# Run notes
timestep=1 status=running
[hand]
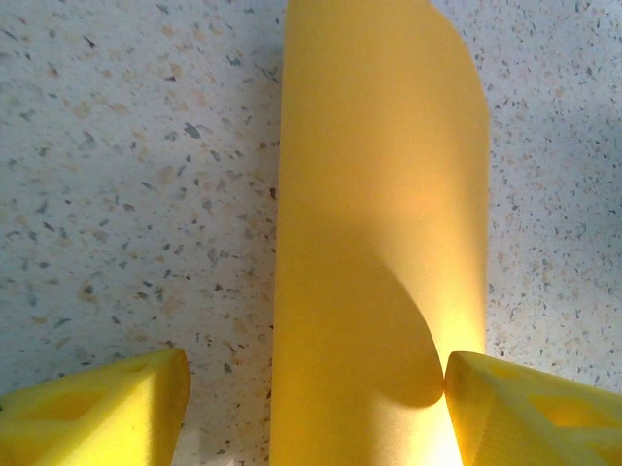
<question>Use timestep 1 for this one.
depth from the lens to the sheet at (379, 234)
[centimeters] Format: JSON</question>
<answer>{"value_cm": 9.2}</answer>
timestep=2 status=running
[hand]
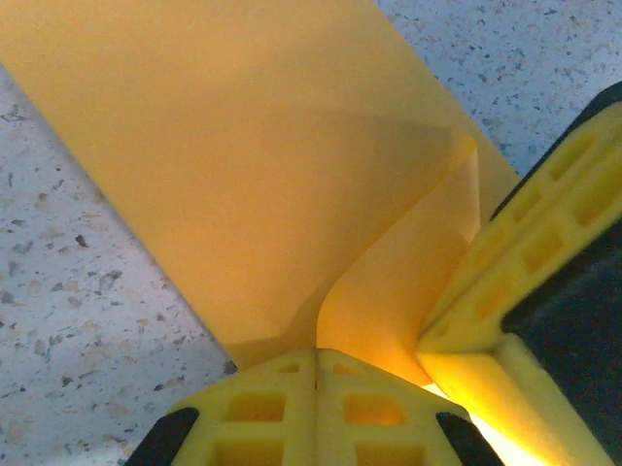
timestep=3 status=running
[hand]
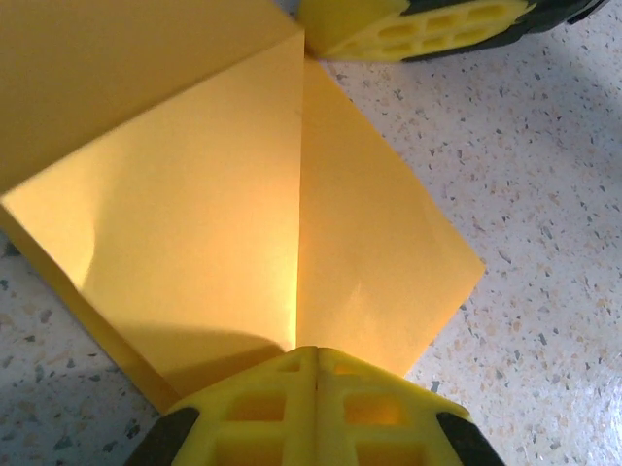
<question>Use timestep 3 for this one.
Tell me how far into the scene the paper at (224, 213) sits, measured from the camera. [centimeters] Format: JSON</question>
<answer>{"value_cm": 9.2}</answer>
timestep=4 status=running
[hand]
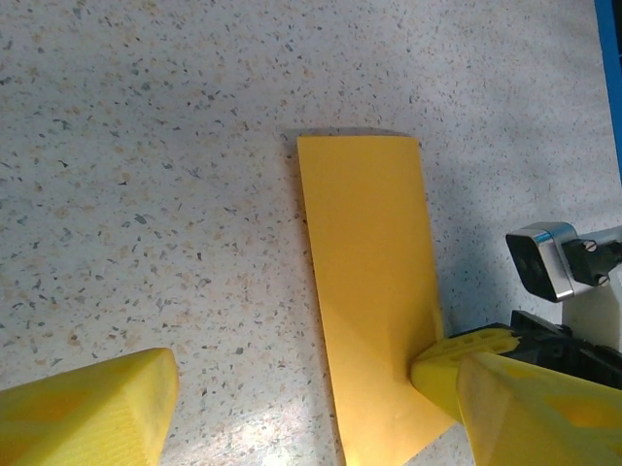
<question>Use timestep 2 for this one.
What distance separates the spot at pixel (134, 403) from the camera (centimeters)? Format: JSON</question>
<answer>{"value_cm": 8.8}</answer>
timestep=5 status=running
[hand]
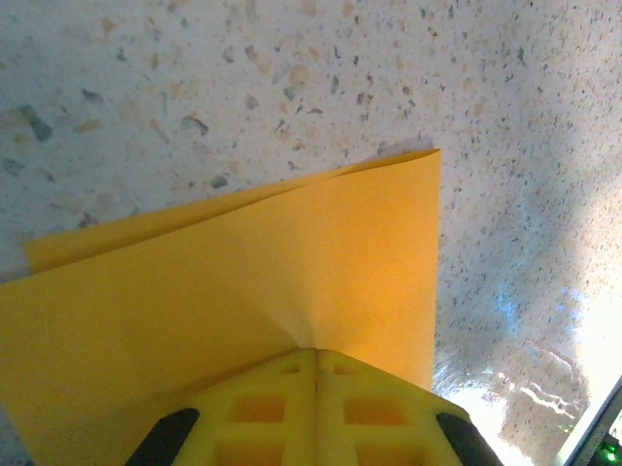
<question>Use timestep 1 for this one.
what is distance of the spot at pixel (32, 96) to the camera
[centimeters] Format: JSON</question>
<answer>{"value_cm": 9.5}</answer>
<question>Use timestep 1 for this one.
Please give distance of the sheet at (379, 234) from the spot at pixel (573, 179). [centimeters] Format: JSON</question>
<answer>{"value_cm": 13.2}</answer>
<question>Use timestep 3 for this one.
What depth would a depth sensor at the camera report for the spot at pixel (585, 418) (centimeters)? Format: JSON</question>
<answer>{"value_cm": 12.4}</answer>
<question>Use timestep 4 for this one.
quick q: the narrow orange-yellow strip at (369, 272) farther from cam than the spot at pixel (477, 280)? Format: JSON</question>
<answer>{"value": false}</answer>
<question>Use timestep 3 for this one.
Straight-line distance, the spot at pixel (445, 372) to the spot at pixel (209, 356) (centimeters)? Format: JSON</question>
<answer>{"value_cm": 6.9}</answer>
